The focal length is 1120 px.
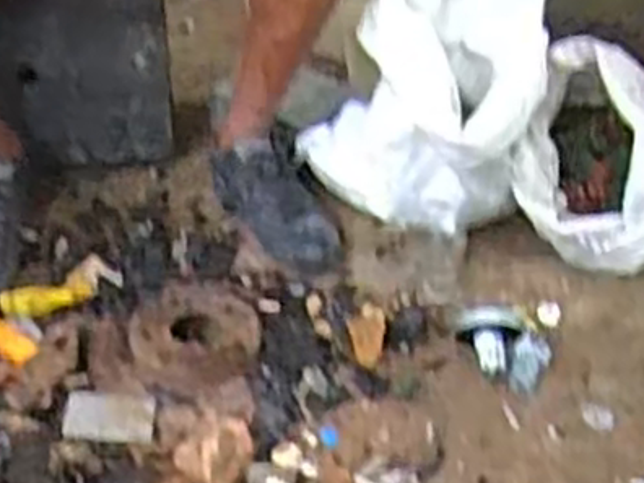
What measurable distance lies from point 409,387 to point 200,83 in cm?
80.5

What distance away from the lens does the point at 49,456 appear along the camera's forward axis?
1.21 meters

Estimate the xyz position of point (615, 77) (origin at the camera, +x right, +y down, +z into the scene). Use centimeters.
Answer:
(37.6, -21.1, 141.6)

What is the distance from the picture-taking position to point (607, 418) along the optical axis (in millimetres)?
1258

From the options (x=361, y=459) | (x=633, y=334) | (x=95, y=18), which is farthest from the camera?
(x=95, y=18)

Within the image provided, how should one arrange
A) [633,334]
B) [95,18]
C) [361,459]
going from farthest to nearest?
[95,18] > [633,334] > [361,459]

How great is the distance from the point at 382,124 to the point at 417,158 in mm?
65

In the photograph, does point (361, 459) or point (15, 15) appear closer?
point (361, 459)

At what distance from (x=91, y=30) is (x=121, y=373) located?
0.52 metres

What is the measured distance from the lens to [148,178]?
5.404 ft

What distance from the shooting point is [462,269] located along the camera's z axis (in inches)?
57.87

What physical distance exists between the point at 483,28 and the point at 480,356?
0.45 metres

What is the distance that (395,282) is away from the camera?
1.45m

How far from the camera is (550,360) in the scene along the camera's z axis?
1347mm

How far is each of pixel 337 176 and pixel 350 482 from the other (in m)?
0.51

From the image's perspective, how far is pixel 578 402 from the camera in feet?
4.21

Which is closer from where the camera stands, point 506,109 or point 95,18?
point 506,109

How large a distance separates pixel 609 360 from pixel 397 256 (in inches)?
12.34

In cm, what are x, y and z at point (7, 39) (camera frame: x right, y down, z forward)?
(-42.2, -27.1, 152.4)

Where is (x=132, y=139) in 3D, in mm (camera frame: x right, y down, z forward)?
(-273, -149, 1637)

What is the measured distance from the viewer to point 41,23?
153.0 cm

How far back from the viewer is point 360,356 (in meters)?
1.34
